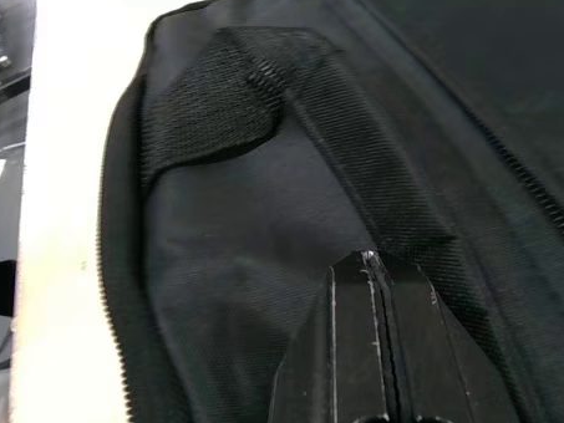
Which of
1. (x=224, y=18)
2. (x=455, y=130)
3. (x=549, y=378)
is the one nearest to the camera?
(x=549, y=378)

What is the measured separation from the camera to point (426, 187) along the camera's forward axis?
0.10 m

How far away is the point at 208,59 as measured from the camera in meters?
0.15

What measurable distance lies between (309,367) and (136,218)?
0.09 meters

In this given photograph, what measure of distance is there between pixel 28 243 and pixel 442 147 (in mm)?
197

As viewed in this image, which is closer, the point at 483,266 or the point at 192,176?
the point at 483,266

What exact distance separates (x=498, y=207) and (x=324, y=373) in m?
0.06

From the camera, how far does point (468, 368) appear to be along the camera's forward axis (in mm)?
62

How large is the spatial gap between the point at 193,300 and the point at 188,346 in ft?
0.04

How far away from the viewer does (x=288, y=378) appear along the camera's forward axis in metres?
0.07

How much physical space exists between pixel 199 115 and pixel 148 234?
0.121ft

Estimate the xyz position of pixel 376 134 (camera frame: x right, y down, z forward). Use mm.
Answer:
(22, -18, 113)

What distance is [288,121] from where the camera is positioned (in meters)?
0.14

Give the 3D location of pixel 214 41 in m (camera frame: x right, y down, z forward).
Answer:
(-0.020, -0.052, 0.152)

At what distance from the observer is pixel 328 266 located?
0.348ft

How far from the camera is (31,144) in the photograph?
0.881 feet

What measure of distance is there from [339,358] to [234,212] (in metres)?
0.07

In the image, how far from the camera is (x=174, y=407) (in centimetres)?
9.7

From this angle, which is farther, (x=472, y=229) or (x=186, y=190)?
(x=186, y=190)

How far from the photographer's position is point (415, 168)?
10.3cm

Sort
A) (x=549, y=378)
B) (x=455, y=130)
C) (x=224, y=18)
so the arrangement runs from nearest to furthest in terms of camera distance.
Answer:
1. (x=549, y=378)
2. (x=455, y=130)
3. (x=224, y=18)

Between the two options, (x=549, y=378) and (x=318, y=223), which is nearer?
(x=549, y=378)

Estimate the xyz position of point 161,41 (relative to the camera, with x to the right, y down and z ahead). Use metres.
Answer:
(-0.043, -0.061, 0.180)
